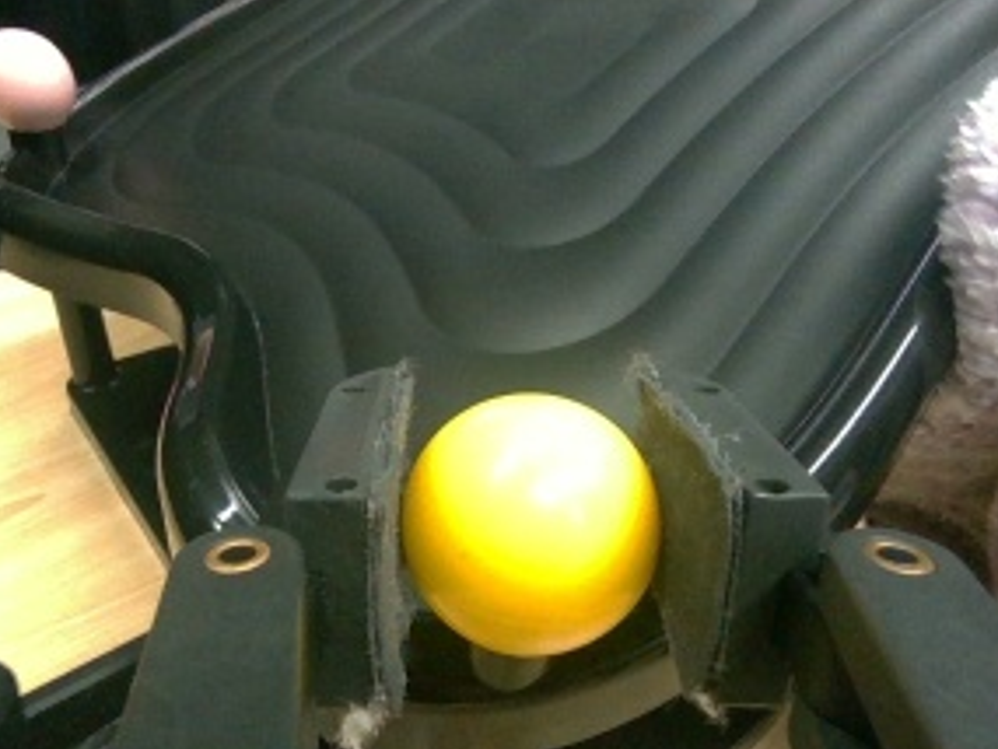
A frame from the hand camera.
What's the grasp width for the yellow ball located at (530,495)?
It's about 2.9 centimeters across.

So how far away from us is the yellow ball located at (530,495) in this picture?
Depth: 8.2 centimeters.

